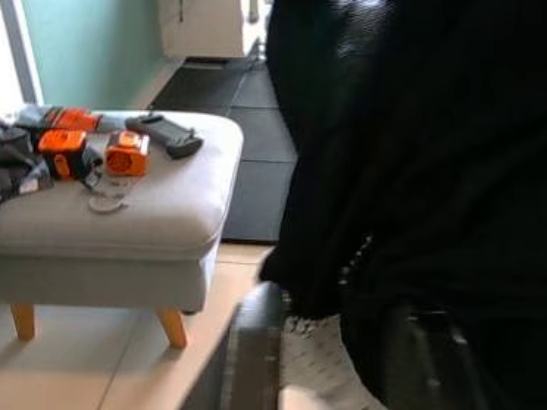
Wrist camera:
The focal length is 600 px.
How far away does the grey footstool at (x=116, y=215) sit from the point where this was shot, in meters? About 1.022 meters from the camera.
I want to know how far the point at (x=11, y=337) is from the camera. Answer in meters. The depth is 1.229 meters.
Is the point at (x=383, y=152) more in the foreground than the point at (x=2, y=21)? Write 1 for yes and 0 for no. 1
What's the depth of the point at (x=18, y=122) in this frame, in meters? Roughly 1.223 meters from the viewpoint.
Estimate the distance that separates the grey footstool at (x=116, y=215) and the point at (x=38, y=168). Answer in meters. approx 0.188 meters
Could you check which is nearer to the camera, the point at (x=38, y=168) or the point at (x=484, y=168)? The point at (x=484, y=168) is closer.
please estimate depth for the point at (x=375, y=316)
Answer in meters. About 0.098 meters.
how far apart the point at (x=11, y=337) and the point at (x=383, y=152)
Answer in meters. That's roughly 1.291 meters.
